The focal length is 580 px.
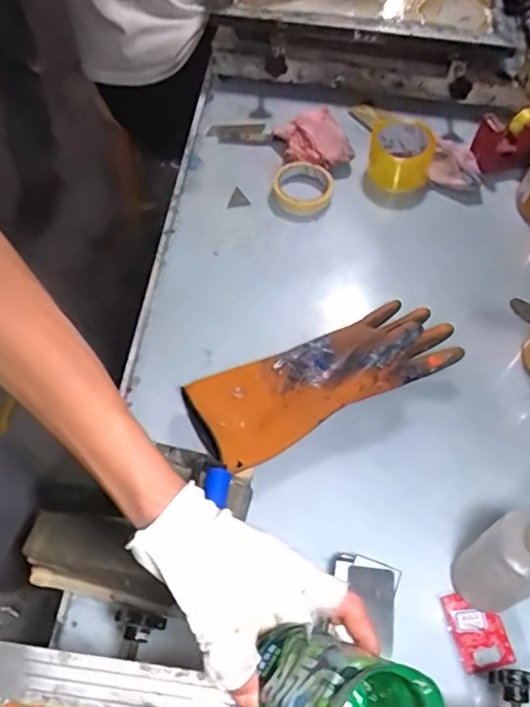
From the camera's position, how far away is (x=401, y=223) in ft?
3.128

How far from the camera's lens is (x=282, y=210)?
36.78 inches

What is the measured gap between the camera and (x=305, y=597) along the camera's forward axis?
345 millimetres

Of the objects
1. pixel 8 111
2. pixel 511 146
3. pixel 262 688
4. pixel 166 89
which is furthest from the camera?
pixel 8 111

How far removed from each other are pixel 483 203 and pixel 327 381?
0.475 m

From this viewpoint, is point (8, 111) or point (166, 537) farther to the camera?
point (8, 111)

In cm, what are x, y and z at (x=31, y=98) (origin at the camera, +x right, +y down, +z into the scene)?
(-65.6, -71.2, 175.0)

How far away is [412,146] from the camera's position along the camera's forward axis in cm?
95.7

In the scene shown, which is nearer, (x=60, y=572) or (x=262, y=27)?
(x=60, y=572)

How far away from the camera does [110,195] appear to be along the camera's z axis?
72.75 inches

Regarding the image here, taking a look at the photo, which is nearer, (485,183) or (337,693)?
(337,693)

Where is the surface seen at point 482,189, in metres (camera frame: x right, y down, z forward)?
(0.351, -0.261, 0.942)

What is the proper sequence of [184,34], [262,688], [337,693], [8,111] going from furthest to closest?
[8,111] → [184,34] → [262,688] → [337,693]

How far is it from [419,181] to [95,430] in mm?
791

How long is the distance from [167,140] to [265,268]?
0.684 meters

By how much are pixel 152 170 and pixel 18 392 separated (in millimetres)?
1276

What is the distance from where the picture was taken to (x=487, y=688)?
0.549 meters

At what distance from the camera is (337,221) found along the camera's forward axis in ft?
3.257

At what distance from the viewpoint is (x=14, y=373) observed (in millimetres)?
358

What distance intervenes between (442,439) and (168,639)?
399 millimetres

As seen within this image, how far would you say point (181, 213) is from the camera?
0.935m

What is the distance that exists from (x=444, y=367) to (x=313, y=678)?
527 millimetres

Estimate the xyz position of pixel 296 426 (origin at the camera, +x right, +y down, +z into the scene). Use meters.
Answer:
(0.039, 0.088, 0.684)
